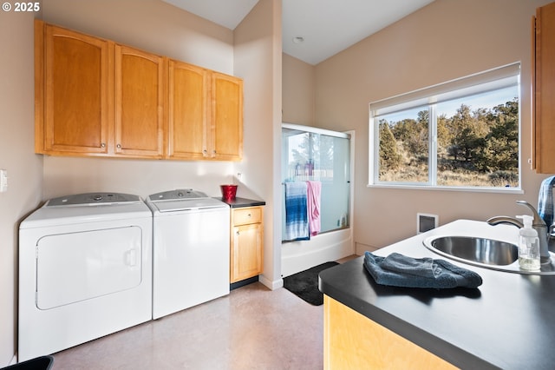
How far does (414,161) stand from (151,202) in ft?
9.52

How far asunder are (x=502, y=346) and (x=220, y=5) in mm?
3273

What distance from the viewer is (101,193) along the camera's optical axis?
216 cm

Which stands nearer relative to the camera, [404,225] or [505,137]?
[505,137]

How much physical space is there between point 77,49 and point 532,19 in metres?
2.69

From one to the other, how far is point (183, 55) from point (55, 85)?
1.29 metres

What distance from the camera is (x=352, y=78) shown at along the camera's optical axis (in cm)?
335

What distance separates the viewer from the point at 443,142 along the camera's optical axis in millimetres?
2627

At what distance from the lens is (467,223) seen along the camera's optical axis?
5.34 feet

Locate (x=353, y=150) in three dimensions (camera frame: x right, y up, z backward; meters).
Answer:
(1.05, 0.47, -3.33)

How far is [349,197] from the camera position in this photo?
3428mm

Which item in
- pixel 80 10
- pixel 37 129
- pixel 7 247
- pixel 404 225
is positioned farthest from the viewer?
pixel 404 225

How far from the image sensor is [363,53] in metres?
3.21

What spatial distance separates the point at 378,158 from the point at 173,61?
2643 millimetres

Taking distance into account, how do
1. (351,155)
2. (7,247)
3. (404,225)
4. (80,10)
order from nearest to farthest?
(7,247)
(80,10)
(404,225)
(351,155)

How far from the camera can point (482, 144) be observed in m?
2.36

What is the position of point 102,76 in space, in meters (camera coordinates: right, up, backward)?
(-1.43, 0.89, -1.97)

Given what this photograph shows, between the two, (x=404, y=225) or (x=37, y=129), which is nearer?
(x=37, y=129)

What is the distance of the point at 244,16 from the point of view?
9.12 ft

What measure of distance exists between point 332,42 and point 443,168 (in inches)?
85.4

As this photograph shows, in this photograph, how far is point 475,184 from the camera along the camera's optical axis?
2406 mm

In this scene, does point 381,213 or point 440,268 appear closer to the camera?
point 440,268

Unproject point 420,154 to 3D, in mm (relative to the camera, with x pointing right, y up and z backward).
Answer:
(1668, 360, -2811)
